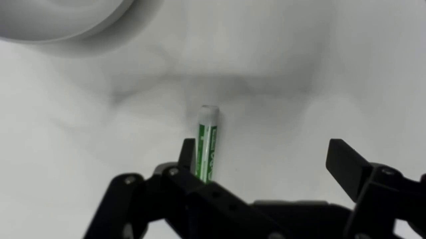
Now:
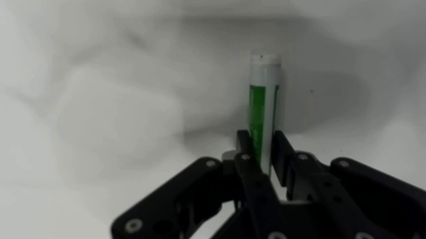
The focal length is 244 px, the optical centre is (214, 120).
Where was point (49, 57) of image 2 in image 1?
[32, 132]
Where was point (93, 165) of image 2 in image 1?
[67, 201]
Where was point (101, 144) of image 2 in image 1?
[71, 185]
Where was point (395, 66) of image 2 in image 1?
[254, 106]
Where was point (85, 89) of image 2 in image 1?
[56, 149]
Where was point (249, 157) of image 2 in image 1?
on the gripper
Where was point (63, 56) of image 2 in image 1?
[41, 130]
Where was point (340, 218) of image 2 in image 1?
on the gripper
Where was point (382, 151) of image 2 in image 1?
[265, 163]
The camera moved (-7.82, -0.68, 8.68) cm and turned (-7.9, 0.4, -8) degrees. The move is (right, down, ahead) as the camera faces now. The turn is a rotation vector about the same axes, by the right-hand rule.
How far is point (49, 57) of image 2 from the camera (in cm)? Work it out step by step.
Match in image 1: (32, 132)
Lens distortion: small
With the camera's turn undone = (32, 132) rotated by (7.9, -0.4, 8) degrees = (30, 72)
Parallax in x = 30 - 49 = -19 px
Pixels from centre = 30 - 214 = -184 px
Depth = (focal length * move right - pixels from centre * move ahead) / parallax = (244 * (-7.82) - (-184) * 8.68) / (-19) = (-1908.08 - (-1597.12)) / (-19) = -310.96 / (-19) = 16.4 cm
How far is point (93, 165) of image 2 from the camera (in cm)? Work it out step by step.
Match in image 1: (67, 201)
Lens distortion: small
With the camera's turn undone = (67, 201) rotated by (7.9, -0.4, 8) degrees = (62, 145)
Parallax in x = 62 - 93 = -31 px
Pixels from centre = 62 - 214 = -152 px
Depth = (focal length * move right - pixels from centre * move ahead) / parallax = (244 * (-7.82) - (-152) * 8.68) / (-31) = (-1908.08 - (-1319.36)) / (-31) = -588.72 / (-31) = 19.0 cm
